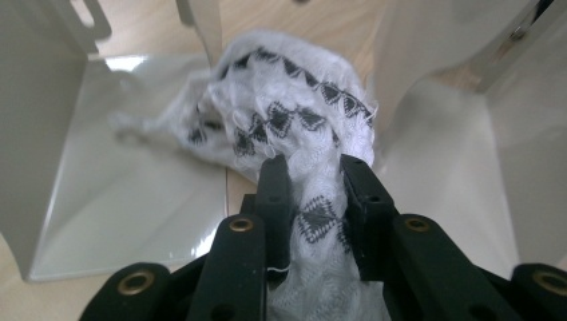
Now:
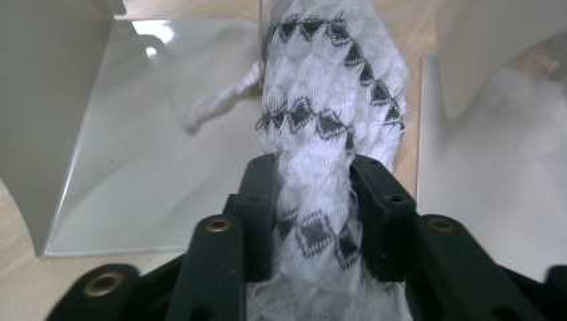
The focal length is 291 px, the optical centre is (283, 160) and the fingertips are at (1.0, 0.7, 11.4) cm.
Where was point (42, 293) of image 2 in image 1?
[31, 313]
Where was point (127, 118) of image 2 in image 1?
[104, 148]
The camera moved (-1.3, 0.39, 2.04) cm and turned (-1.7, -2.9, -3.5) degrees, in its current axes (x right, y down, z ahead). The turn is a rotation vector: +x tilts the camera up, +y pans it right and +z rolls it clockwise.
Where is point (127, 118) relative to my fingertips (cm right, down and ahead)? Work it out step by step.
Match in image 1: (104, 148)
Lens distortion: small
Without the rotation = (104, 148) rotated by (1.7, 2.9, 3.5) degrees = (125, 130)
Shift in y = 130 − 118 = 12 px
Pixels from centre = 130 − 160 = -30 px
Depth = (focal length × move down − pixels from centre × move ahead) ÷ shift = (291 × 0.39 − (-30) × 2.04) ÷ 12 = (113.49 − (-61.2)) ÷ 12 = 174.69 ÷ 12 = 14.6 cm
Right of the camera = (x − centre x) × depth ÷ focal length = (127 − 283) × 14.6 ÷ 291 = -7.8 cm
Down from the camera = (y − centre y) × depth ÷ focal length = (118 − 160) × 14.6 ÷ 291 = -2.1 cm
From the fingertips = (right, down, depth) − fingertips = (-7.8, -2.1, 14.6) − (1.0, 0.7, 11.4) = (-8.8, -2.8, 3.2) cm
Between the fingers? no
